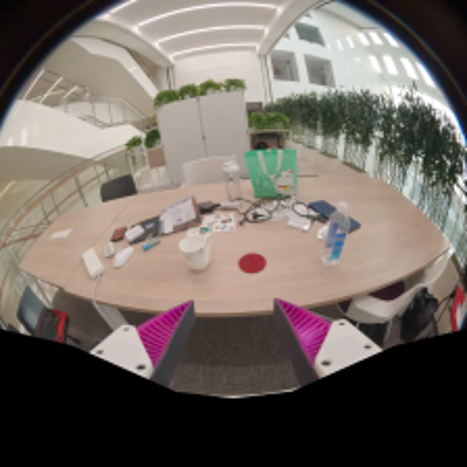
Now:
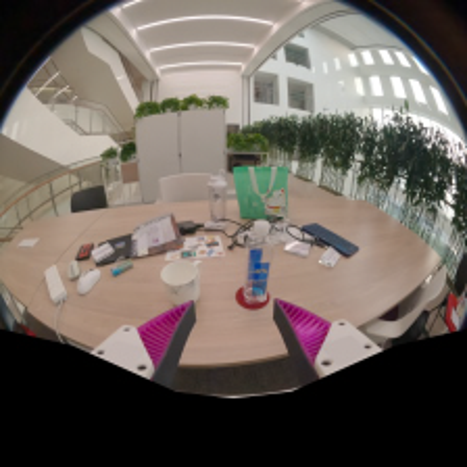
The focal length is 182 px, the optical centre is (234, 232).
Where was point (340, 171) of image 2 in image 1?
[361, 148]
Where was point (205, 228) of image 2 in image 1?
[221, 207]
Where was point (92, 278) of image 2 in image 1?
[126, 254]
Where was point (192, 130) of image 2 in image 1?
[213, 113]
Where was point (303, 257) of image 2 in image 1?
[303, 231]
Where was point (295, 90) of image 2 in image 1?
[314, 67]
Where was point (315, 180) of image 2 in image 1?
[339, 156]
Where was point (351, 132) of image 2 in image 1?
[368, 109]
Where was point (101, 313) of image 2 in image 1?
[133, 279]
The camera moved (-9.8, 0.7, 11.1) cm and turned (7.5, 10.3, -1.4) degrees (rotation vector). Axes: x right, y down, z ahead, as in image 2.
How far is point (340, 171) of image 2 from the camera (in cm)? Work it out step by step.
In image 1: (361, 148)
Lens distortion: too large to triangulate
Depth ≈ 258.9 cm
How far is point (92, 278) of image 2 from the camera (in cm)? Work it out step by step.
In image 1: (126, 254)
Lens distortion: too large to triangulate
Depth ≈ 43.4 cm
